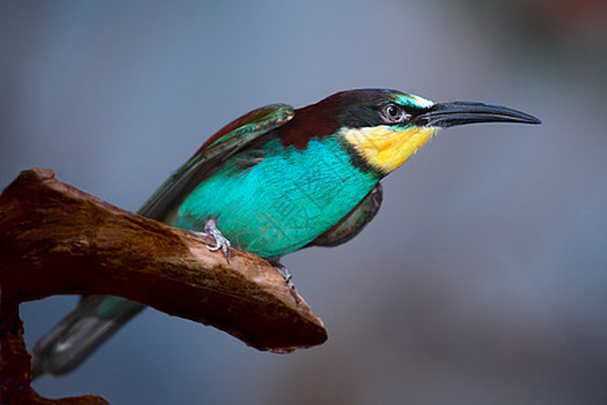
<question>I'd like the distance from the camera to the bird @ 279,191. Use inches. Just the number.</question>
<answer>12.3</answer>
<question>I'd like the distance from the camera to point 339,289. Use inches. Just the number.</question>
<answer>16.4</answer>
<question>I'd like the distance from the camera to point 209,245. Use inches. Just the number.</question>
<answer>11.5</answer>
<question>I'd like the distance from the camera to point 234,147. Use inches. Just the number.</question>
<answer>12.3</answer>
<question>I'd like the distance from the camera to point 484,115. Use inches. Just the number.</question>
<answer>12.6</answer>
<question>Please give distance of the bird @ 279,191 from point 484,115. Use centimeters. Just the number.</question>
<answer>7.7</answer>
